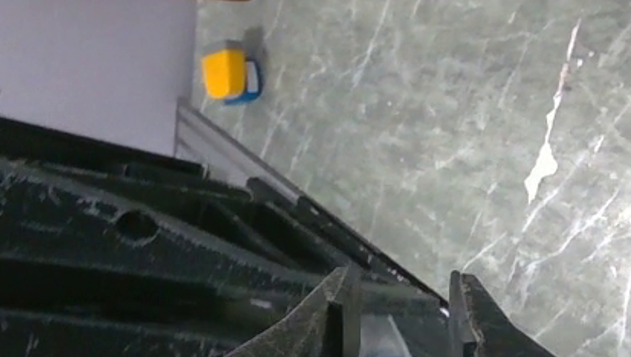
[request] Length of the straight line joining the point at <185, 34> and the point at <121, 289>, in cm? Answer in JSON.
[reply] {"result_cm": 67.8}
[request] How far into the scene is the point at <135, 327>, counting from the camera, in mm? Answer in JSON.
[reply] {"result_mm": 174}
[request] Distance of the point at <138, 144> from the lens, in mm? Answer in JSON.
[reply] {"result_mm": 838}
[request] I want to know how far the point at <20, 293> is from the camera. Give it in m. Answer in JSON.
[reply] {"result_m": 0.169}
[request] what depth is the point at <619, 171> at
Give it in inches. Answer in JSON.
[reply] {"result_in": 13.6}
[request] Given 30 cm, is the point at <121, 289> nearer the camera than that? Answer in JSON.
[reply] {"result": true}
